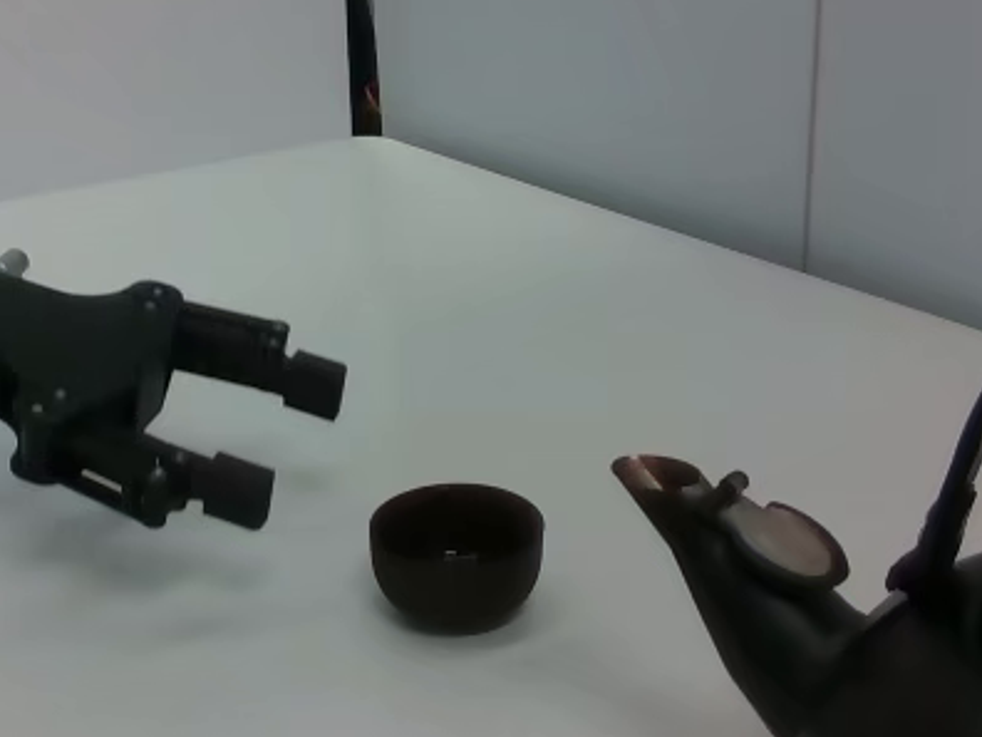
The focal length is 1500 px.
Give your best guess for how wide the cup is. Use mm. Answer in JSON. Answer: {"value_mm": 50}
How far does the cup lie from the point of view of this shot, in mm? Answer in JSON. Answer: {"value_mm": 459}
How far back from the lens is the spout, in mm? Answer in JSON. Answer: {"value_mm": 312}
